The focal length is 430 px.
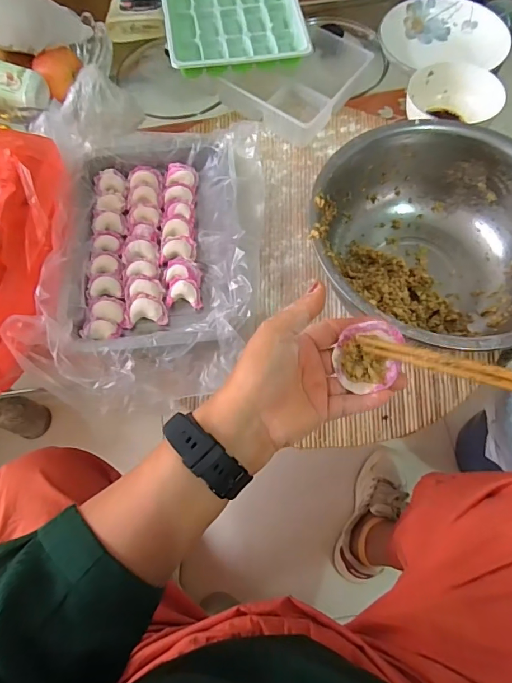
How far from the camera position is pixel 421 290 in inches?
20.82

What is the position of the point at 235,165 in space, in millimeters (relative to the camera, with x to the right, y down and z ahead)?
(-26, -225, 551)

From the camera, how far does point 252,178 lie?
547mm

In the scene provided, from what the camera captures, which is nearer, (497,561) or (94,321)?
(497,561)

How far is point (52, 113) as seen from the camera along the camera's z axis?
1.833 ft

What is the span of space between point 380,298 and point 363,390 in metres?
0.17

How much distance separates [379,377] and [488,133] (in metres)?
0.35

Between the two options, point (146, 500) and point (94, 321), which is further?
point (94, 321)

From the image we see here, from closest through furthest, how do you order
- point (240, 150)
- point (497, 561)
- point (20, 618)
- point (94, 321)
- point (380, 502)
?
point (20, 618) → point (497, 561) → point (94, 321) → point (240, 150) → point (380, 502)

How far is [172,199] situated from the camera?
577 millimetres

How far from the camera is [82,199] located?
55.2cm

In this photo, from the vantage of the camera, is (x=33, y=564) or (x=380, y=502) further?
(x=380, y=502)

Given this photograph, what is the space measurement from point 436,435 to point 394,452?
0.12 meters

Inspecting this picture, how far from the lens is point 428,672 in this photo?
0.39 m

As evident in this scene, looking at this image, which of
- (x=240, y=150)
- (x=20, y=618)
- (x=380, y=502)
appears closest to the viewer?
(x=20, y=618)

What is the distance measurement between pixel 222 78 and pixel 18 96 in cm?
27.7

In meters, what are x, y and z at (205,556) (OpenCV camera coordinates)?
(-0.096, 0.406, 0.815)

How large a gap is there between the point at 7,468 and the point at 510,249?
2.108 ft

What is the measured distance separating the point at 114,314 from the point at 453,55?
0.68 m

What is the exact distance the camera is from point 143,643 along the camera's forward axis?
0.41 metres

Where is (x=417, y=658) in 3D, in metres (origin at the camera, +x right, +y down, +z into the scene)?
(0.149, 0.292, 0.405)

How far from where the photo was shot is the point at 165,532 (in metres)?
0.28

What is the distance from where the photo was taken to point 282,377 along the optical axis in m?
0.30
